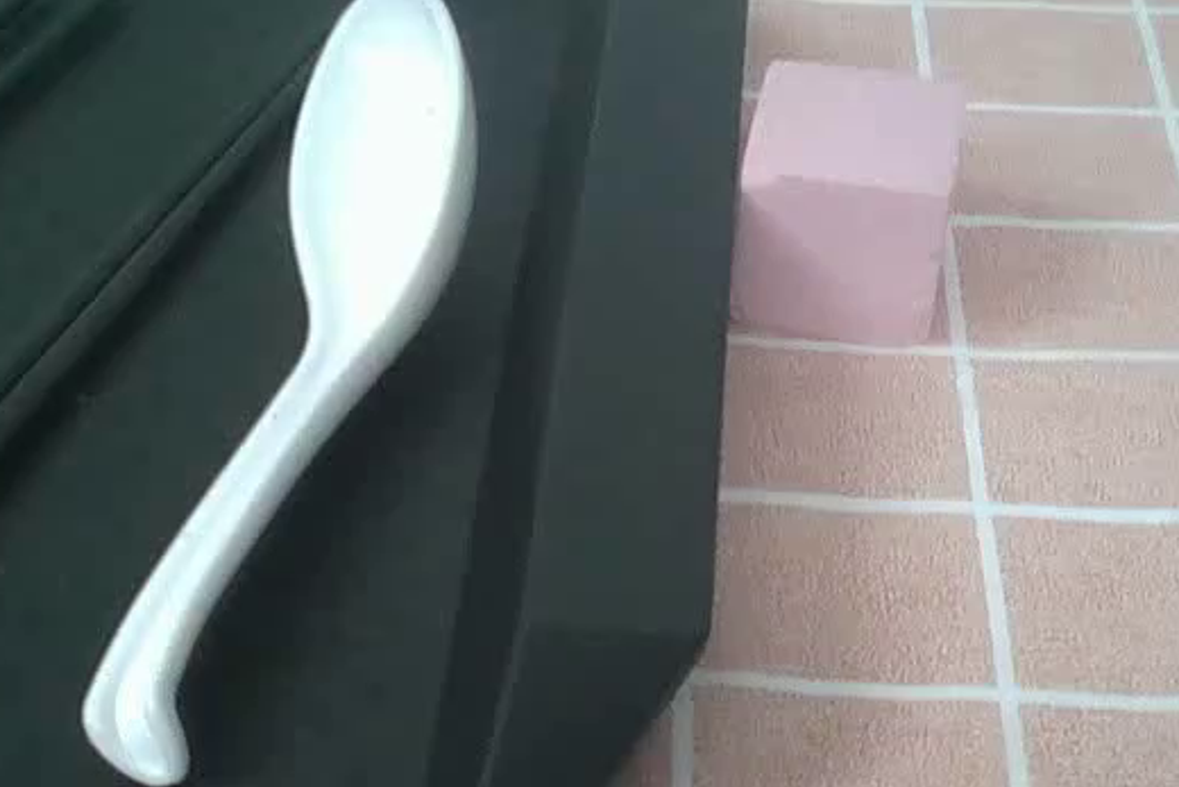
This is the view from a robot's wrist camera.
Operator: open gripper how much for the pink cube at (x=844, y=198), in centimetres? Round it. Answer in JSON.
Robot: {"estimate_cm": 4}
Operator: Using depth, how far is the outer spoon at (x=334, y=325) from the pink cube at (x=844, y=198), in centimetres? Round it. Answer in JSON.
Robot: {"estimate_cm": 9}
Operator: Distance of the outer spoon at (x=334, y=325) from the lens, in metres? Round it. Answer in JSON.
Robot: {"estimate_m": 0.34}
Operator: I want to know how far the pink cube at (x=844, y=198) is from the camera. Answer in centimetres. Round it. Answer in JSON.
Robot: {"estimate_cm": 35}
